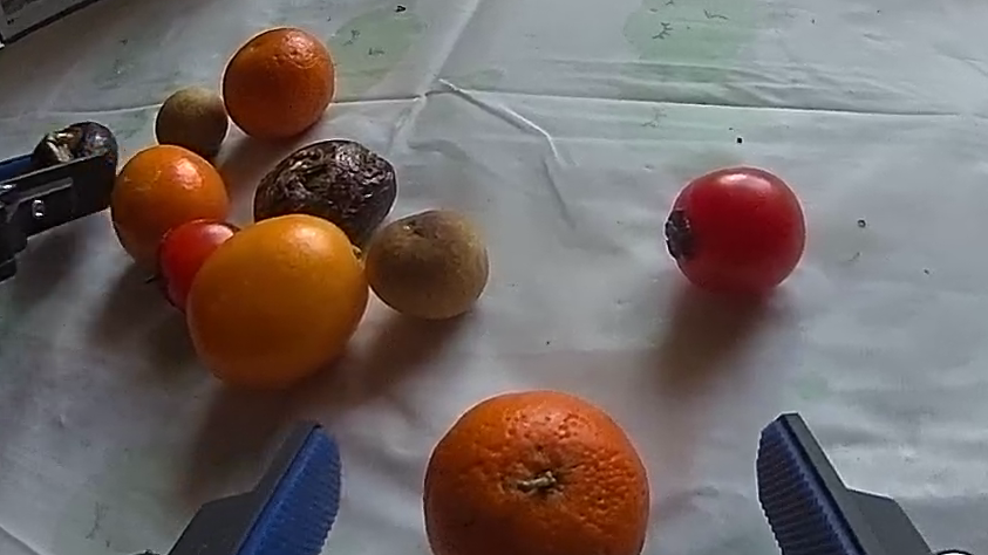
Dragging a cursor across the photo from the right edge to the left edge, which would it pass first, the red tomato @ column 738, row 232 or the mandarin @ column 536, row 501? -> The red tomato.
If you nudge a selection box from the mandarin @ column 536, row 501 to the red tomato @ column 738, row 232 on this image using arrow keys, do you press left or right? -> Right.
